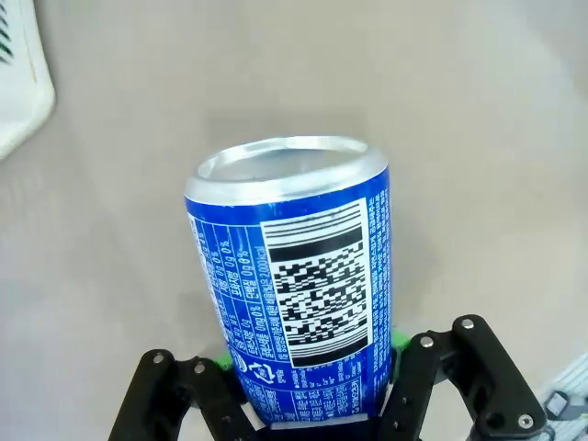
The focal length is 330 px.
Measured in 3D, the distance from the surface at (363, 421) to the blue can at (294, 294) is 4.9 cm.
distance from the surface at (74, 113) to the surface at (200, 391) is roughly 15.7 cm
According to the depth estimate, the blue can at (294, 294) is 8.2 cm from the camera.
